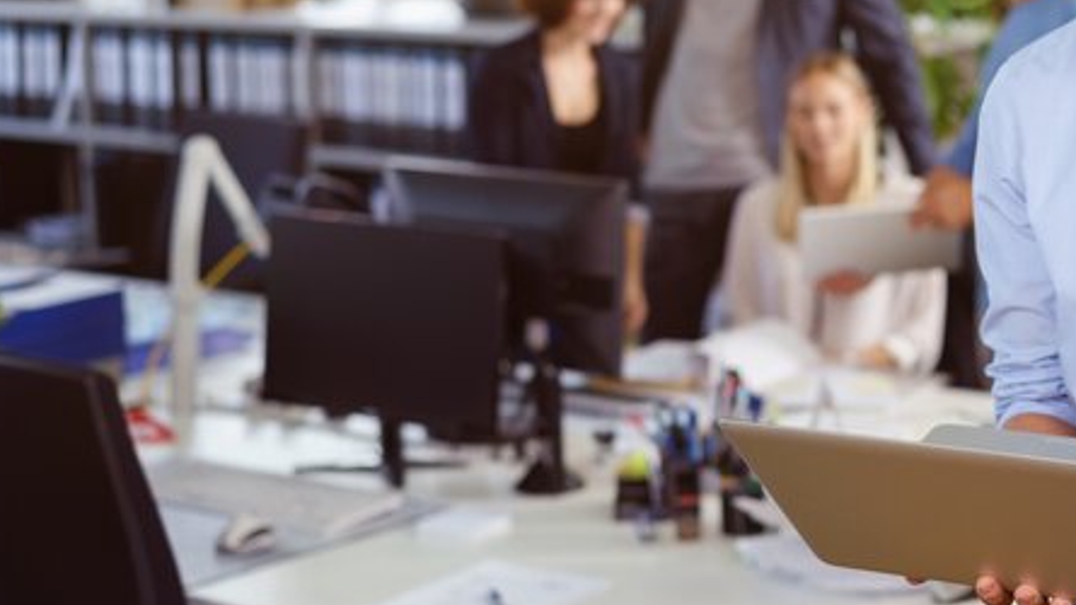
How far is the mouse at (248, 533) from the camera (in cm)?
293.5
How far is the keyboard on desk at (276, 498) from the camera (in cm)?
318.2
